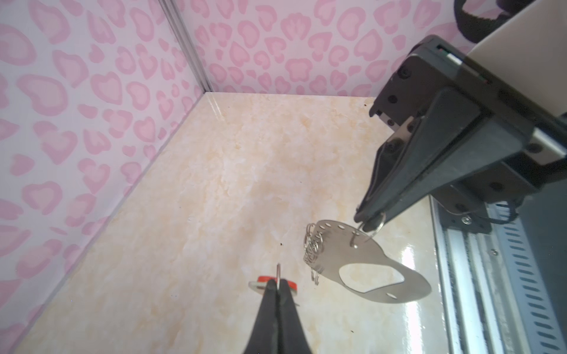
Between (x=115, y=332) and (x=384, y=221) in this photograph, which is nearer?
(x=384, y=221)

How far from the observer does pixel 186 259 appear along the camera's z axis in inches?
16.13

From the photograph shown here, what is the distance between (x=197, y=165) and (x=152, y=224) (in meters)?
0.173

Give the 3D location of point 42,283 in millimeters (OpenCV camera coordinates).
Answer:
(-495, 212, 421)

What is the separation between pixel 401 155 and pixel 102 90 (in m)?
0.641

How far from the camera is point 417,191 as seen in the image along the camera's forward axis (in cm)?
10.1

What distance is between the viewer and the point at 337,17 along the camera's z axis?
1.732 feet

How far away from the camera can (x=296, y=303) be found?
0.335m

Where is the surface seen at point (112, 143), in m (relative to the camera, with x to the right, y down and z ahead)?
(-0.423, -0.082, 0.515)

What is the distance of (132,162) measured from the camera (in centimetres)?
57.0

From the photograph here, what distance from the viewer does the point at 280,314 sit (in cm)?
7.0

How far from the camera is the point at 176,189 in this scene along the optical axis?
51.8 centimetres

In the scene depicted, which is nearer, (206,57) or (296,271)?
(296,271)

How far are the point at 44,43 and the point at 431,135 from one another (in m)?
0.639

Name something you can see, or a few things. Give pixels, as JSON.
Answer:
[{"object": "keyring", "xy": [411, 285]}]

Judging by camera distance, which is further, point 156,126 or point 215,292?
point 156,126

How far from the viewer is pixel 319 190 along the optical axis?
0.446 meters

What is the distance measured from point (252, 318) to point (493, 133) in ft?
1.209
